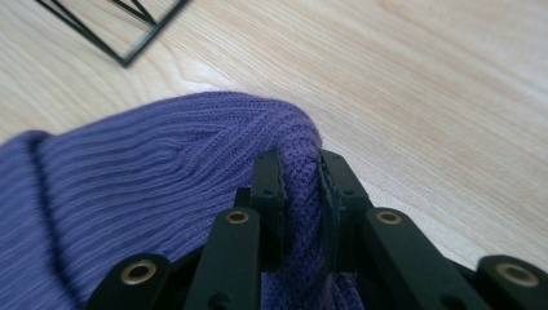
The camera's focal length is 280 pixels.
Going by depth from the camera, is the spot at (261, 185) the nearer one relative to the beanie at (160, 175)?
Yes.
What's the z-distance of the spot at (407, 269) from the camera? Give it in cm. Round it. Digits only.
5
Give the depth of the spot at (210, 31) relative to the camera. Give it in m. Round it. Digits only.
0.18
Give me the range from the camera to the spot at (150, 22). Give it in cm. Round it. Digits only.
19
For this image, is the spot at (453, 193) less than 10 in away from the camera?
Yes.
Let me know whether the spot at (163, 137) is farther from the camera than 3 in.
Yes.
